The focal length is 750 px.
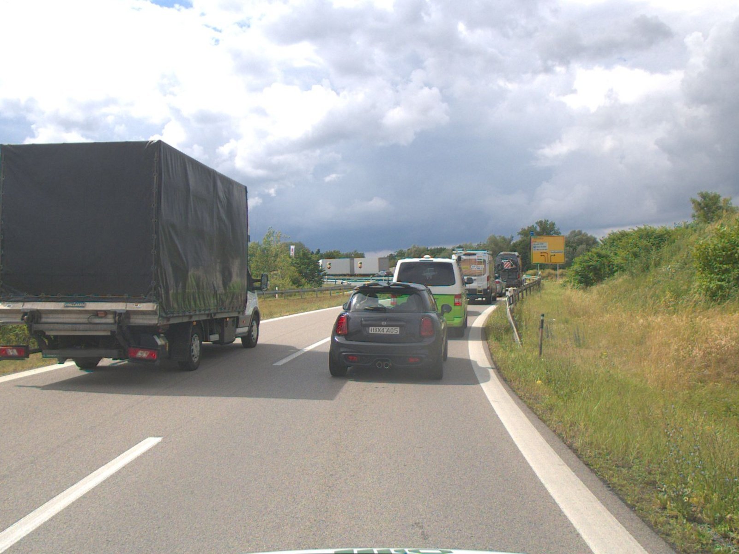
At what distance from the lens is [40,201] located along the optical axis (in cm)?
983

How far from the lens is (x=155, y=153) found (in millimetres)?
9962

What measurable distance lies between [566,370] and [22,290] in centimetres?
771

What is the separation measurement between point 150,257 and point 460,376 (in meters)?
5.00

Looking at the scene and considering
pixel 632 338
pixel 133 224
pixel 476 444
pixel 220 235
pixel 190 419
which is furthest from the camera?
pixel 632 338

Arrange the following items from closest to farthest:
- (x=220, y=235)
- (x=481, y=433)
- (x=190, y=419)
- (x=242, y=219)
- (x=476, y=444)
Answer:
1. (x=476, y=444)
2. (x=481, y=433)
3. (x=190, y=419)
4. (x=220, y=235)
5. (x=242, y=219)

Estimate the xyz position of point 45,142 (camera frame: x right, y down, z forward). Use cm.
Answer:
(-430, -170, 982)

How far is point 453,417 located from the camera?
325 inches

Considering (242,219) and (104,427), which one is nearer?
(104,427)

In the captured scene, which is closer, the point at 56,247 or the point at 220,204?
the point at 56,247

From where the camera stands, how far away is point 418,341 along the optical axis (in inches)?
431

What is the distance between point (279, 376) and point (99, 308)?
2936mm

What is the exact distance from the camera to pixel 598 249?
68.4 metres

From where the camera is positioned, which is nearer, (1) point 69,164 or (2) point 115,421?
(2) point 115,421

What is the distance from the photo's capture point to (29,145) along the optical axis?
986 cm

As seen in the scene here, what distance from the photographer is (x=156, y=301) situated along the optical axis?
9980mm

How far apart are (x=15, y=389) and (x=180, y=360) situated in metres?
2.37

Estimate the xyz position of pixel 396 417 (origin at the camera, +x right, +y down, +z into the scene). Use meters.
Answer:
(0.30, 1.48, 8.25)

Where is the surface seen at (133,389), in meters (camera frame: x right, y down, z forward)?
(-3.20, 1.45, 10.06)

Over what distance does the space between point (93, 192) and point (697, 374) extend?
9600mm

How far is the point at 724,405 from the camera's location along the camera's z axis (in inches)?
385

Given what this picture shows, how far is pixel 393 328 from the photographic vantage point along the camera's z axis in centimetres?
1100

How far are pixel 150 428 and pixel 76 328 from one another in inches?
108
